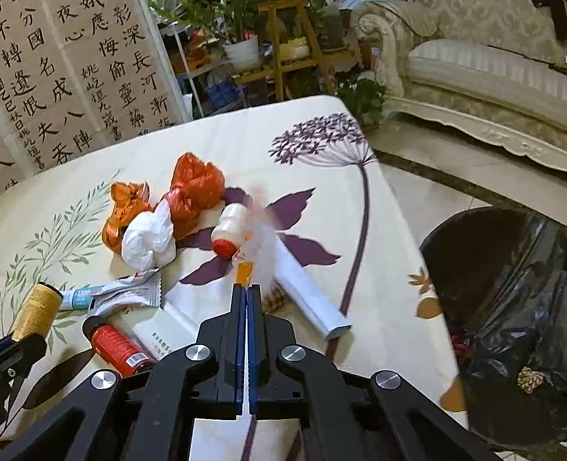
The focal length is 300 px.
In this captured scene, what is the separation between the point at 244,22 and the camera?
3.523ft

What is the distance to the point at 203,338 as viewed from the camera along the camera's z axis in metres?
0.088

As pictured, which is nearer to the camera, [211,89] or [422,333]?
[422,333]

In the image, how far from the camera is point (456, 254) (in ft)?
1.014

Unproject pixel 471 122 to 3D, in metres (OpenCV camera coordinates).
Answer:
(0.945, -0.512, 1.200)

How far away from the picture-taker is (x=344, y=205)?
0.238 m

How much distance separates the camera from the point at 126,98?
88.6 centimetres

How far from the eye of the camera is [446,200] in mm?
1092

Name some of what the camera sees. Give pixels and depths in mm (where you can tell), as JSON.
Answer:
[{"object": "black bag", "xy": [538, 320]}, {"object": "sachet", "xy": [120, 293], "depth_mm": 188}, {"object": "white tube", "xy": [310, 296], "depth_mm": 169}, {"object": "small white bottle", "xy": [229, 230], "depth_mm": 210}, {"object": "sofa", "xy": [514, 67]}, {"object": "calligraphy screen", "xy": [3, 76]}]

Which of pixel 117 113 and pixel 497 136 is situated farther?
pixel 497 136

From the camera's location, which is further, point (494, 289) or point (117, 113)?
point (117, 113)

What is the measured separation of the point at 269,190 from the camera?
0.891 feet

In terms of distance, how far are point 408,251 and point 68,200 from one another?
0.424m

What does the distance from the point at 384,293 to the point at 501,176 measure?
4.521 ft

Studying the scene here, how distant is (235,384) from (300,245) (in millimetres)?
149

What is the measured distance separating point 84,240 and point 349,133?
316mm

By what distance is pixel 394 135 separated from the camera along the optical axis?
147.3cm

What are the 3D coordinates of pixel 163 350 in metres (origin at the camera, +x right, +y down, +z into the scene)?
(-0.070, 0.073, 0.160)
